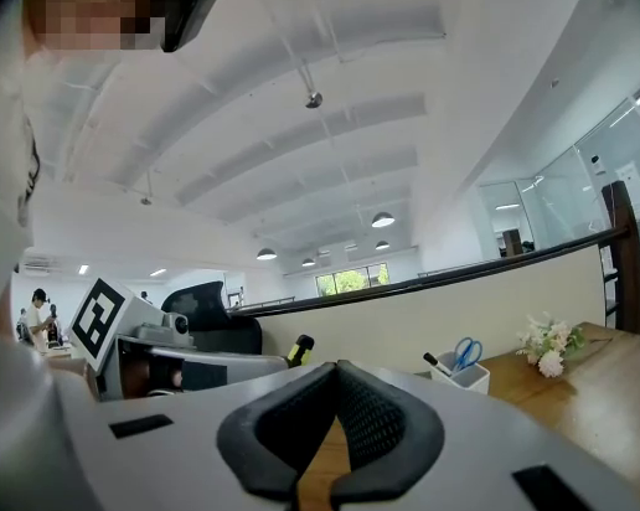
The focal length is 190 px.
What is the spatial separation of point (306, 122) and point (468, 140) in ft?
7.758

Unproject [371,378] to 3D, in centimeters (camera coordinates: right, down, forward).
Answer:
(2.4, 6.0, 7.8)

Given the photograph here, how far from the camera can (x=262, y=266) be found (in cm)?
582.8

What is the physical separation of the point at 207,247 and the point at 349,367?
5585mm

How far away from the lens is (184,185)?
136.28 inches

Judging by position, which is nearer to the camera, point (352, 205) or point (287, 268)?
point (352, 205)

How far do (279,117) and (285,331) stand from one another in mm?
3084

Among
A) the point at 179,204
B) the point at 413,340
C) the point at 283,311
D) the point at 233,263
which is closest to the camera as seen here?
the point at 413,340

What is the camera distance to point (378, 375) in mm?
82

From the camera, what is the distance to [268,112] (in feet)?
7.834

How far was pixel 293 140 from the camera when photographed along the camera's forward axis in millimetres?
3042

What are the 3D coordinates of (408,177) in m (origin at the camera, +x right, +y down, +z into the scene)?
(2.133, -1.937, 4.118)

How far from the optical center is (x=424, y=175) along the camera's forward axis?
3.572 m

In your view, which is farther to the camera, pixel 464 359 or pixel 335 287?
pixel 335 287

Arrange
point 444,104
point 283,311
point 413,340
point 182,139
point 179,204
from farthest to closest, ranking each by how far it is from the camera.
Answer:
point 179,204
point 182,139
point 444,104
point 283,311
point 413,340

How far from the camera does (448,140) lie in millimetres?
2204

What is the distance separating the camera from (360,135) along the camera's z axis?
9.960ft

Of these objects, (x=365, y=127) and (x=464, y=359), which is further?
(x=365, y=127)

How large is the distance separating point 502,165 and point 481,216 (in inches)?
41.94

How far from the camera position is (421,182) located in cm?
393.0

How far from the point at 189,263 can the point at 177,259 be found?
30.6 cm

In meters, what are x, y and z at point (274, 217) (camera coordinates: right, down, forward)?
(-1.277, -1.066, 5.210)

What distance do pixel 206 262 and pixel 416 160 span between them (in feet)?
18.911
